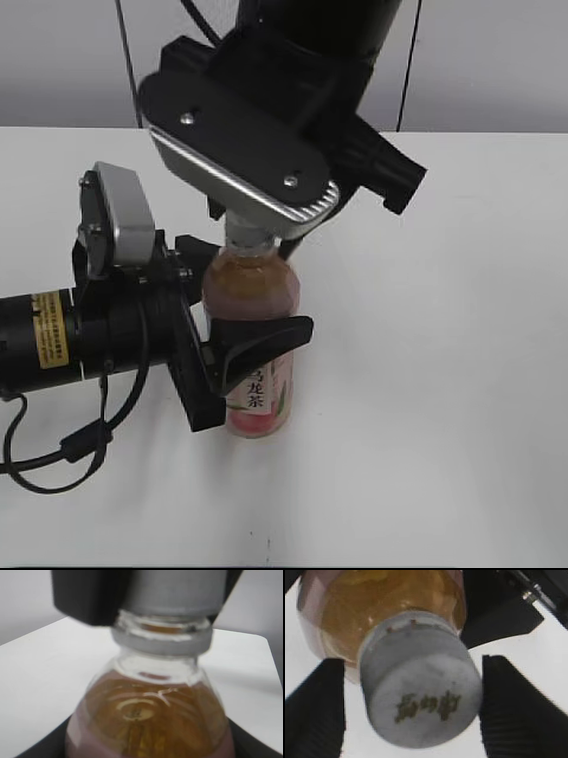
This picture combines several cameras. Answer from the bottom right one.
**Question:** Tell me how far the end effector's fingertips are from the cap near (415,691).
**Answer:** 22 millimeters, roughly.

